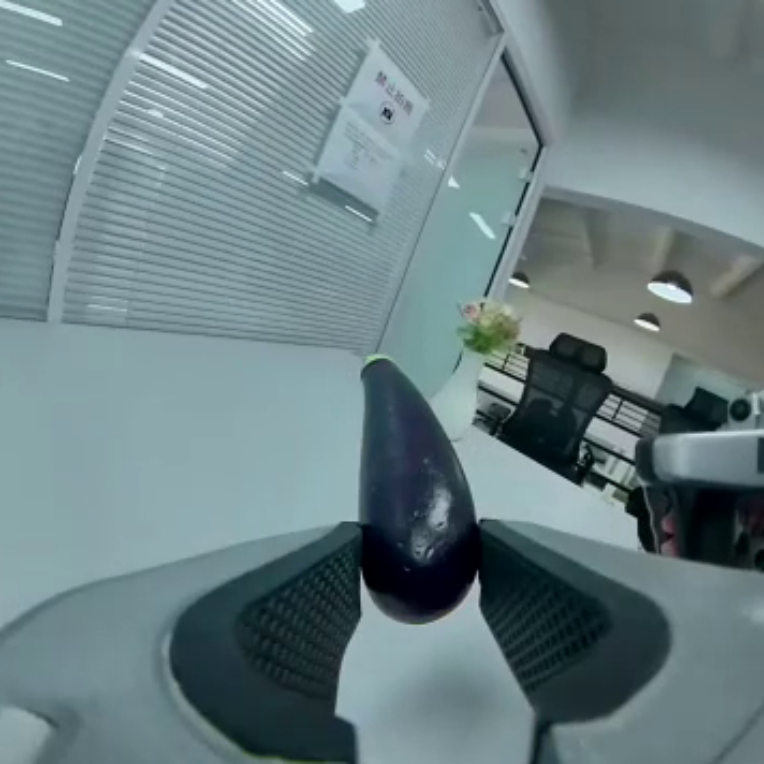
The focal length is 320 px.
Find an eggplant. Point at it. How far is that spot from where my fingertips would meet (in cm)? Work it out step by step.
Where the fingertips would meet: pixel (451, 513), depth ≈ 11.0 cm
Eggplant: pixel (419, 559), depth ≈ 10.0 cm
Ahead = object depth − fingertip depth = 10.0 − 11.0 = -1.0 cm
Right of the fingertips ≈ -1.1 cm
Down from the fingertips ≈ 1.2 cm
Distance = √(ahead² + right² + down²) = √((-1.0)² + (-1.1)² + 1.2²) = 1.9 cm
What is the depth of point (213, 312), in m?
0.777
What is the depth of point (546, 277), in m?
4.621
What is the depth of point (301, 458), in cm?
45.1
